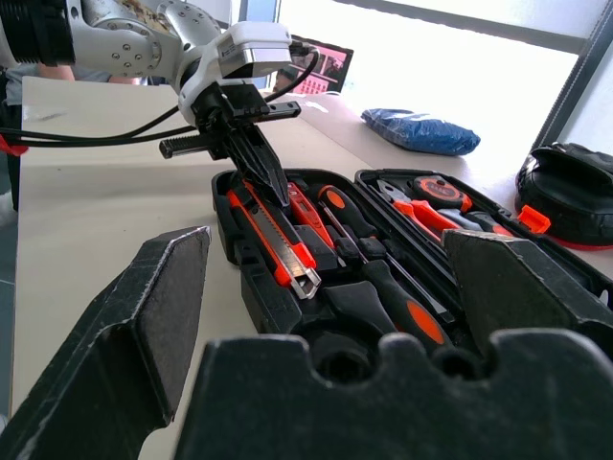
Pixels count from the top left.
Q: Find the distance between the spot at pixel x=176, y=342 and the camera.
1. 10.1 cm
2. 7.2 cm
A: 2
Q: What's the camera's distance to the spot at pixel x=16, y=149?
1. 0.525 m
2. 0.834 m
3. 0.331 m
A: 3
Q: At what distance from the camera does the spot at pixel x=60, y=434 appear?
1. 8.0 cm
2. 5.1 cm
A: 2
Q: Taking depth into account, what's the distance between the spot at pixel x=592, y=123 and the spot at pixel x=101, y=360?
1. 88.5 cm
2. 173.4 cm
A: 1
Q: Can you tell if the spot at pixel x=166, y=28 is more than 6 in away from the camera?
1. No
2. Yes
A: 2
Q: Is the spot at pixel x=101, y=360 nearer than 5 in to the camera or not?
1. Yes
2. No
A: 1
